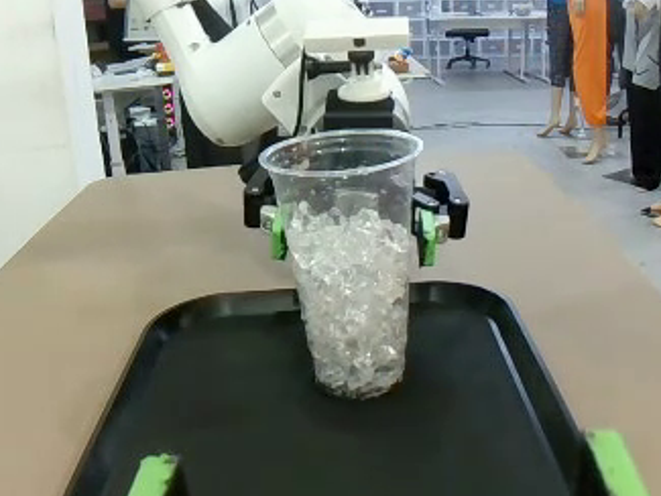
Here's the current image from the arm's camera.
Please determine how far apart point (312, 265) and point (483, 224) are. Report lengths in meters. Approximately 0.324 meters.
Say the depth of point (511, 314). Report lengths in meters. 0.472 meters from the camera.
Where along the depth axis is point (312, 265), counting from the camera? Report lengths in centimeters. Close to 40.9 centimeters.
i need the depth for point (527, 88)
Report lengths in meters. It's roughly 5.672 meters from the lens.
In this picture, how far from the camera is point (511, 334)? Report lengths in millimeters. 461 millimeters or so.
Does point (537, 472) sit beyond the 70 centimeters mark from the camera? no
